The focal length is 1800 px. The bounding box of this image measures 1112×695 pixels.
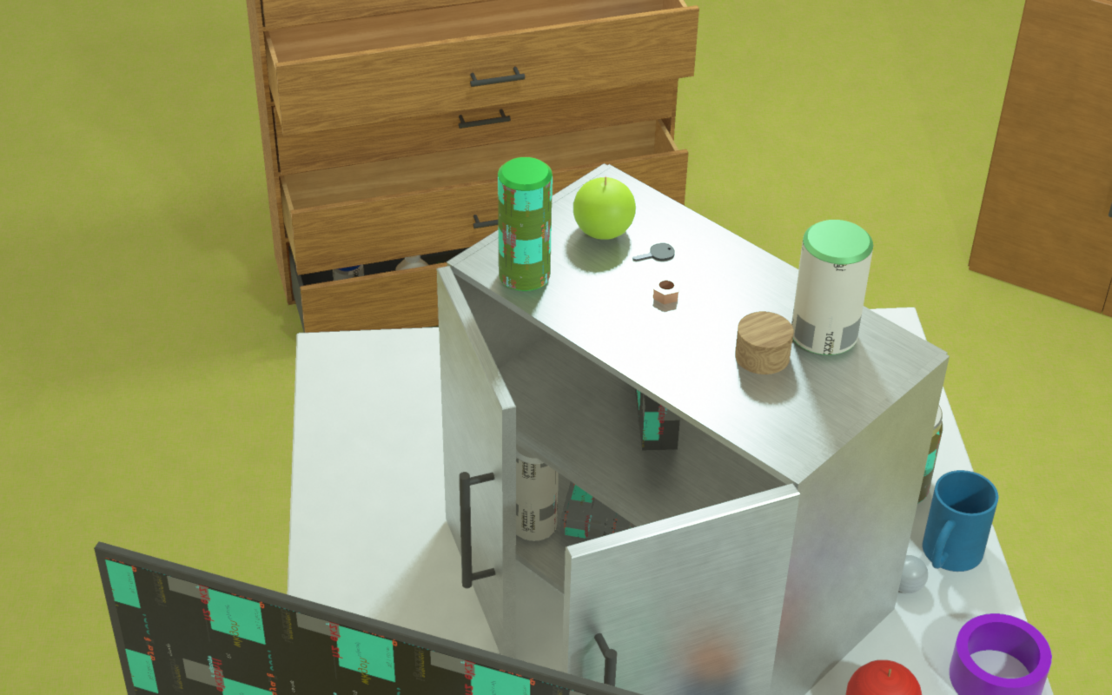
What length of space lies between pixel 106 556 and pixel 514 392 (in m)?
0.624

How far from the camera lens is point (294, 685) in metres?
1.481

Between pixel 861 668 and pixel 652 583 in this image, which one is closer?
pixel 652 583

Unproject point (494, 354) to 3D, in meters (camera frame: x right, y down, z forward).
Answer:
(-0.068, 0.007, 1.983)

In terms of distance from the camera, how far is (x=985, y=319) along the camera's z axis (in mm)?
3632

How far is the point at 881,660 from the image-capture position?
1.867 metres

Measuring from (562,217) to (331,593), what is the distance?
19.58 inches

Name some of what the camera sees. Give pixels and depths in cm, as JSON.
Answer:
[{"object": "can", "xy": [831, 287], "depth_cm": 168.9}]

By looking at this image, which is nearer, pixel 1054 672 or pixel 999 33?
pixel 1054 672

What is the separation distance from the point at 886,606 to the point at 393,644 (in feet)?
2.501

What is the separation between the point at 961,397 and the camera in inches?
136.12

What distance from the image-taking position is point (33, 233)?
379.1 cm

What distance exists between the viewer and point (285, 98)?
317.4 cm

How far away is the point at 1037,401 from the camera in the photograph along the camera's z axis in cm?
345.2

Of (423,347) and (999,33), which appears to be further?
(999,33)

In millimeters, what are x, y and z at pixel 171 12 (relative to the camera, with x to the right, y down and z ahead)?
(-955, -832, 4459)

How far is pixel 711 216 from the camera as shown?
12.704 feet

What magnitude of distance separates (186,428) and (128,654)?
1.856m
